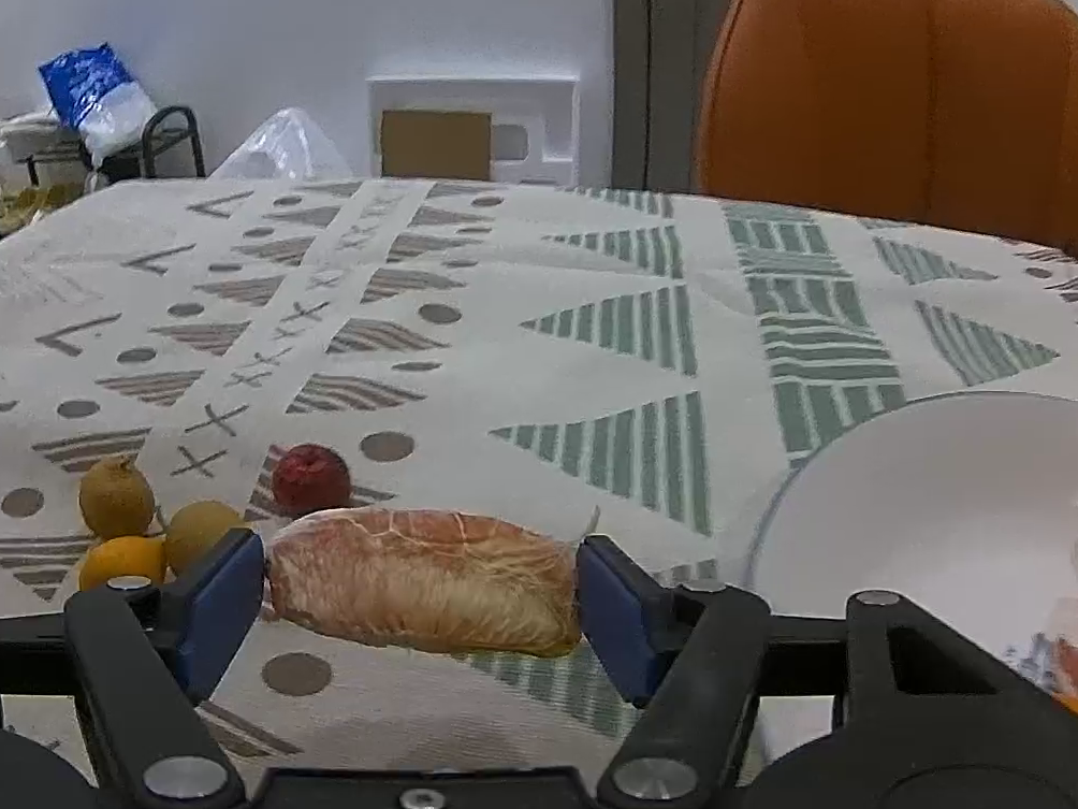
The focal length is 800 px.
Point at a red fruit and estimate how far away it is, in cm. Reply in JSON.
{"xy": [312, 477], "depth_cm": 24.4}
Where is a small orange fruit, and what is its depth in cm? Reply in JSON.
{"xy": [121, 554], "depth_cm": 21.3}
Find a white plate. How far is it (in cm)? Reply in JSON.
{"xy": [987, 506], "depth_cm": 19.6}
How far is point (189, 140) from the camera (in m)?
1.88
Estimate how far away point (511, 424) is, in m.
0.28
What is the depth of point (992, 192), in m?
0.60
